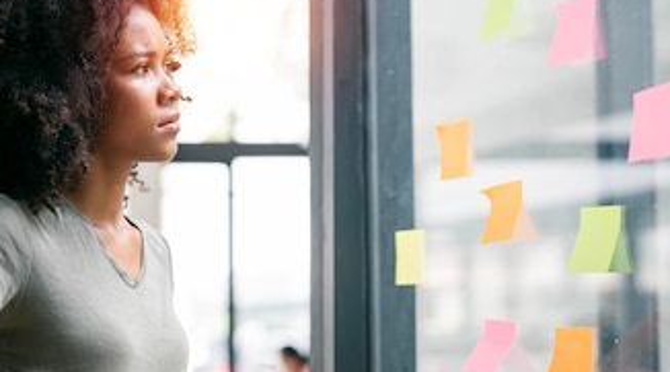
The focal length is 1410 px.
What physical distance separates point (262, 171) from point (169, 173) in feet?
1.49

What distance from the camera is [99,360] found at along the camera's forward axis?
1217 millimetres

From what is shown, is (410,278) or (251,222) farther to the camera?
(251,222)

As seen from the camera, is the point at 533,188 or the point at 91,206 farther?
the point at 533,188

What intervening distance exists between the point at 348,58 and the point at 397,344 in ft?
1.64

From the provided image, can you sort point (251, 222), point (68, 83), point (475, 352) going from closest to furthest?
1. point (68, 83)
2. point (475, 352)
3. point (251, 222)

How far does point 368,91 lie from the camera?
2.46 meters

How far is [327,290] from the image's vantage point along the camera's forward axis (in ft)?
8.12

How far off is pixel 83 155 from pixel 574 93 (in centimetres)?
77

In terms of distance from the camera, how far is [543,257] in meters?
1.90

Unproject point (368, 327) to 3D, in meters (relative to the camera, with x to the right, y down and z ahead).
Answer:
(0.06, 0.25, 2.45)

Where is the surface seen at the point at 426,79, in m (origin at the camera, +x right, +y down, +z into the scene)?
(0.15, -0.17, 2.32)

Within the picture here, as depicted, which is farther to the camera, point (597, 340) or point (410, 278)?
point (410, 278)

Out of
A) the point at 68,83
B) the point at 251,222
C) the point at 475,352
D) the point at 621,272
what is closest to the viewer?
the point at 68,83

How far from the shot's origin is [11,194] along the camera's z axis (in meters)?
1.28

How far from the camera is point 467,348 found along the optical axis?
7.08ft

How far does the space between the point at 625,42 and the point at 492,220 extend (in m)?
0.43

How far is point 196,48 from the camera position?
155 cm

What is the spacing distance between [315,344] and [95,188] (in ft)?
4.02

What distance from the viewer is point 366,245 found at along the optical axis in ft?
8.04

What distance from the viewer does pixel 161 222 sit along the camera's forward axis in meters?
6.60

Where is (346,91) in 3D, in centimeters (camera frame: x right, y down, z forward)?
(2, -16, 247)

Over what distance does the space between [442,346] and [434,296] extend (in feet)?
0.26
